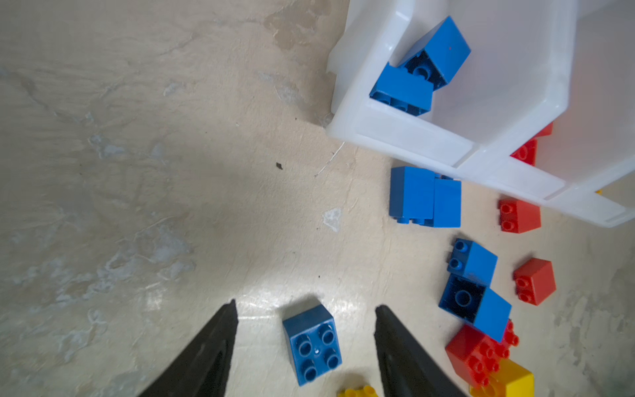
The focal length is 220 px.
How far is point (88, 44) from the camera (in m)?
0.12
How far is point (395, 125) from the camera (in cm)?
13.9
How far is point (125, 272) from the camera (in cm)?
12.6
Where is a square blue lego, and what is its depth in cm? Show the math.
Location: (314, 345)
Opposite edges: (290, 349), (337, 337)
Size in the image = sqrt((337 - 290)^2 + (349 - 337)^2) = 49 px
True size: about 3.0 cm
Distance from the camera = focal length * true size / size in the image = 220 * 3.0 / 49 = 13.5 cm
